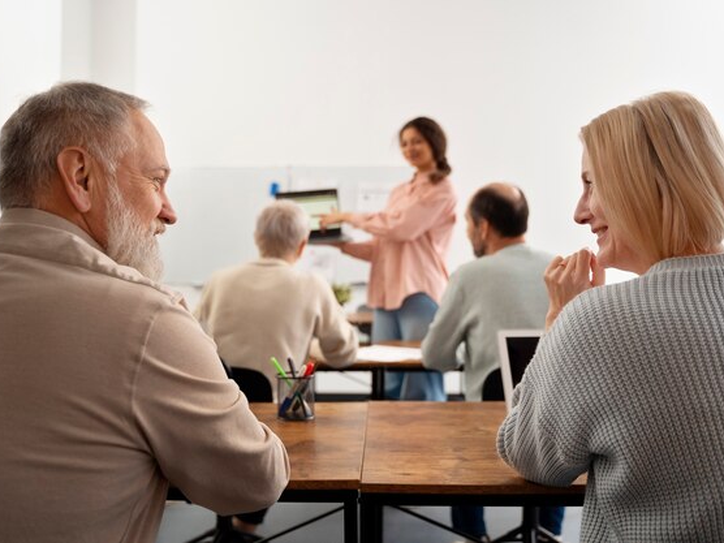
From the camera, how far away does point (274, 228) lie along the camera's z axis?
291cm

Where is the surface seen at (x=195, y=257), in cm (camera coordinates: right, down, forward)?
(-123, -11, 565)

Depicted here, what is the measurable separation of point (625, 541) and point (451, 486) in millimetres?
346

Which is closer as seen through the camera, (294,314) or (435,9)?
(294,314)

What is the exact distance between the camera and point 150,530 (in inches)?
43.6

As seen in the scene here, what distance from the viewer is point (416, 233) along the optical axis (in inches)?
161

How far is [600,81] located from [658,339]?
16.0ft

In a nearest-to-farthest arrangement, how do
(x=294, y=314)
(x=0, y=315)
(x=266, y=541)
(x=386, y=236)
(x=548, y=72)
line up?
(x=0, y=315), (x=266, y=541), (x=294, y=314), (x=386, y=236), (x=548, y=72)

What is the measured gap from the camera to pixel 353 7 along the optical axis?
18.3 ft

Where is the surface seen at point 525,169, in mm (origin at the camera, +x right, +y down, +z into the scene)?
(1196, -743, 5558)

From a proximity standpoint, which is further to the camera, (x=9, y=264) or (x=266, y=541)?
(x=266, y=541)

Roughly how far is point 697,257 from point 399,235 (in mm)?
2977

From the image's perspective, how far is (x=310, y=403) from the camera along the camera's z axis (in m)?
1.90

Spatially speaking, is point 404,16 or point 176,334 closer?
point 176,334

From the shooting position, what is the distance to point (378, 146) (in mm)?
5608

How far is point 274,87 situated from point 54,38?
1909mm

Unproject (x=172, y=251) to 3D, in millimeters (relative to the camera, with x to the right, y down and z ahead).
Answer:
(-1403, -145, 5655)

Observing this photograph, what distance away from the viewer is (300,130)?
18.6ft

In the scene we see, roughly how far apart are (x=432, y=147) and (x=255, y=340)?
5.92 ft

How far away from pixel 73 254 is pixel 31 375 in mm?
172

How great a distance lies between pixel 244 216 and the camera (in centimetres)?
565

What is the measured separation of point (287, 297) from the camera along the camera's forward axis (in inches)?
110

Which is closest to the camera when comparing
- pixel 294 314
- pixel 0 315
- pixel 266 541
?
pixel 0 315
